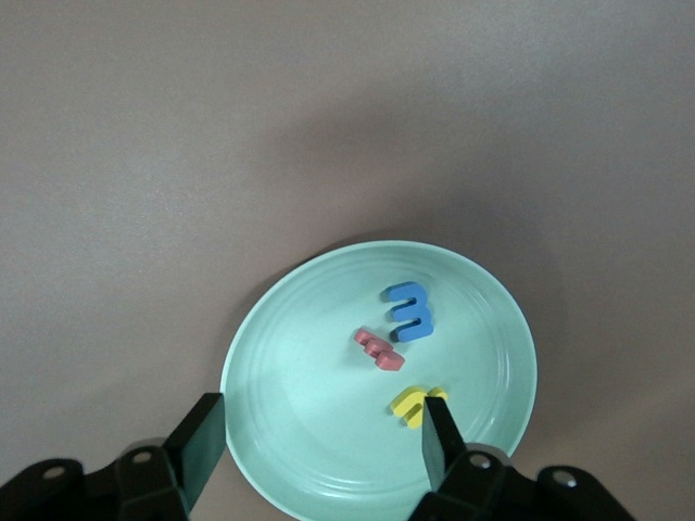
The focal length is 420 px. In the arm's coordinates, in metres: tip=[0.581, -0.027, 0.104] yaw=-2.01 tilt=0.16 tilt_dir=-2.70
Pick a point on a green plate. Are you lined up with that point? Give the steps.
Green plate: at (315, 326)
Where the gripper would land: (314, 331)
Gap right in the picture ≈ 0.001 m
Gap up in the picture ≈ 0.004 m
Picture right, in the arm's axes = (cos(yaw), sin(yaw)) = (cos(-2.01), sin(-2.01)) = (-0.425, -0.905)
Picture up, in the arm's axes = (-sin(yaw), cos(yaw)) = (0.905, -0.425)
Move = gap right × picture right + gap up × picture up = 0.001 × (-0.425, -0.905) + 0.004 × (0.905, -0.425) = (0.003, -0.003) m
New position = tip + move = (0.581, -0.027) + (0.003, -0.003) = (0.584, -0.030) m
Length of the move = √(0.003² + (-0.003)²) = 0.004 m
Lined up (within 0.02 m)? 0.004 < 0.02, so yes
